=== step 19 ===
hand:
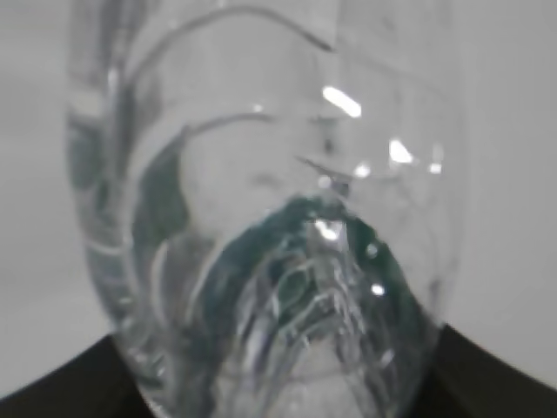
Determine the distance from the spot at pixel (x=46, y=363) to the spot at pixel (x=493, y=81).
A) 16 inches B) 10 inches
A
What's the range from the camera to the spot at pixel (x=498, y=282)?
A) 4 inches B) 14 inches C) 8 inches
B
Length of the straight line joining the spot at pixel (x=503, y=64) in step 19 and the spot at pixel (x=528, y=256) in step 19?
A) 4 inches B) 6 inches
B
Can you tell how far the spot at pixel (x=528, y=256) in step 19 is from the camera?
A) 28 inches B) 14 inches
B
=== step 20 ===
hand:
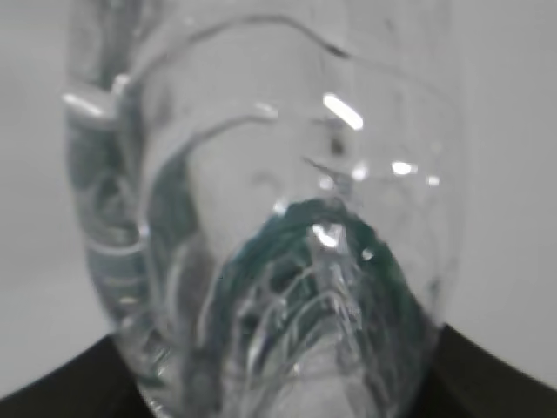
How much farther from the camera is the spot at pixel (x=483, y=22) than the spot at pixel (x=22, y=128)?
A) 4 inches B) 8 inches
A
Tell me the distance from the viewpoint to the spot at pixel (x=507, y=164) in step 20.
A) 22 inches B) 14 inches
B
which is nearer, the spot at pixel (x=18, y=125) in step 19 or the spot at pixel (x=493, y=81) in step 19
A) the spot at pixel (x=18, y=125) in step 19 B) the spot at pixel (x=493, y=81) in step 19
A
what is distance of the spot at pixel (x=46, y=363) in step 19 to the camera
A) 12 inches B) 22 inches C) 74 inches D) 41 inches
A
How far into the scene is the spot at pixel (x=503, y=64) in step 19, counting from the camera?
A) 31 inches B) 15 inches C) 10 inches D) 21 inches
B
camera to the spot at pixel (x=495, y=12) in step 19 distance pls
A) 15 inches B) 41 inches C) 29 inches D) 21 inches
A
